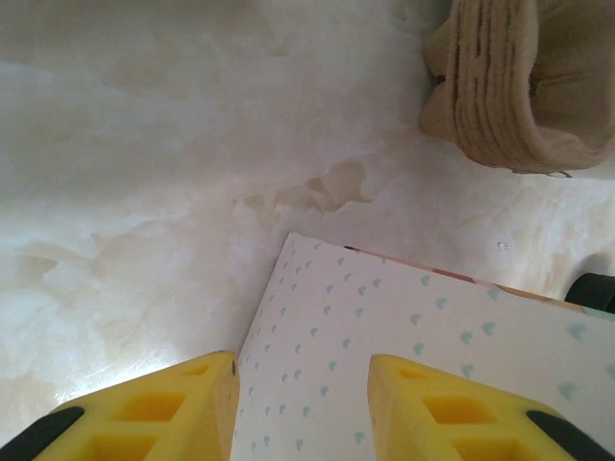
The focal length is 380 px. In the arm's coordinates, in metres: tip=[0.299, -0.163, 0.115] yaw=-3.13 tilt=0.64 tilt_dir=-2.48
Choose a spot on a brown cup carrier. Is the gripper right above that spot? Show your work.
Brown cup carrier: pixel (524, 100)
Spot straight below the gripper: (195, 288)
Offset right in the picture ≈ 0.120 m
Offset up in the picture ≈ 0.087 m
Picture right, in the arm's axes = (cos(yaw), sin(yaw)) = (cos(-3.13), sin(-3.13)) = (-1.000, -0.012)
Picture up, in the arm's axes = (-sin(yaw), cos(yaw)) = (0.012, -1.000)
Move = offset right · picture right + offset up · picture up = 0.120 · (-1.000, -0.012) + 0.087 · (0.012, -1.000) = (-0.119, -0.088) m
Goal = tip + move = (0.299, -0.163) + (-0.119, -0.088) = (0.180, -0.251) m
Distance to move = √((-0.119)² + (-0.088)²) = 0.148 m
Lined up (within 0.02 m)? 0.148 ≥ 0.02, so no
